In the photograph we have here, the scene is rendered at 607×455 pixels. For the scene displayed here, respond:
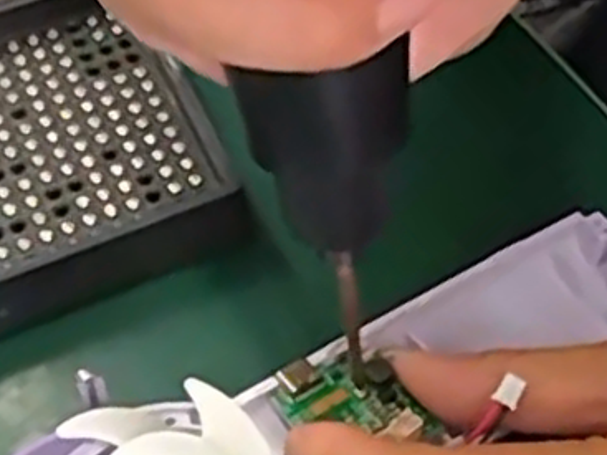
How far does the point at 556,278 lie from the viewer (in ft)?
0.926

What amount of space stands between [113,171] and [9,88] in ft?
0.140

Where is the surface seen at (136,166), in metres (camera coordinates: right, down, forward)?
(-0.045, -0.016, 0.297)

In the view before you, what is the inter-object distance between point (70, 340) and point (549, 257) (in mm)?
129

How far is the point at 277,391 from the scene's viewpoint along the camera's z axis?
0.803ft

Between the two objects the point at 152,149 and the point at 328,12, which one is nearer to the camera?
the point at 328,12

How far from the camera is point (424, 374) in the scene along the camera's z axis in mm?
240

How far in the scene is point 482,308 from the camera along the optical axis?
0.278m

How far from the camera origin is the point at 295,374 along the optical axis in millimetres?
246

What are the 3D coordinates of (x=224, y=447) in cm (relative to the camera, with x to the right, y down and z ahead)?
(-1.6, 4.5, 21.6)

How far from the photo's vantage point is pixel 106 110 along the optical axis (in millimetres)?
307

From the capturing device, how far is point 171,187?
293 millimetres

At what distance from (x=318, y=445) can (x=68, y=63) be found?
0.492 ft

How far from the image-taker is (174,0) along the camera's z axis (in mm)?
162

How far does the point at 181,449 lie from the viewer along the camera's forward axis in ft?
0.702

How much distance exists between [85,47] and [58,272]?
7.8cm

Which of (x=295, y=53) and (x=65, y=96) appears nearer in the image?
(x=295, y=53)

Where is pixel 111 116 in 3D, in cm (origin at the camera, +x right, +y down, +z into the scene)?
(-5.2, -3.0, 30.5)

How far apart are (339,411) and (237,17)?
11.0cm

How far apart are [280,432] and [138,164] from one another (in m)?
0.090
